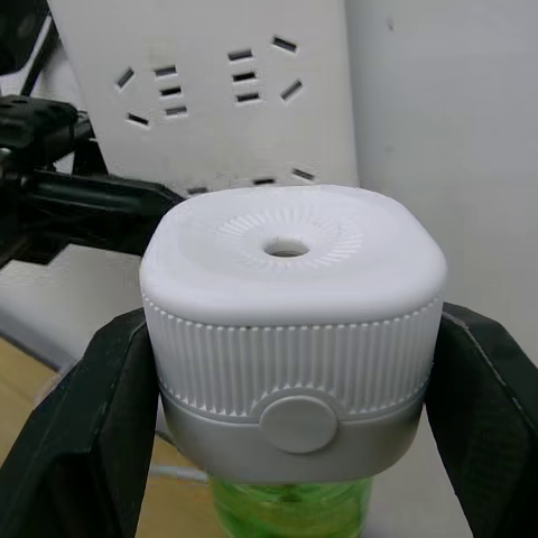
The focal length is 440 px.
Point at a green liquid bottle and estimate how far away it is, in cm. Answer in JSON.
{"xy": [290, 507], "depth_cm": 8.8}
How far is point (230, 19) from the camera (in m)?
0.121
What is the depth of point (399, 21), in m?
0.134
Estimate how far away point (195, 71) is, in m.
0.131
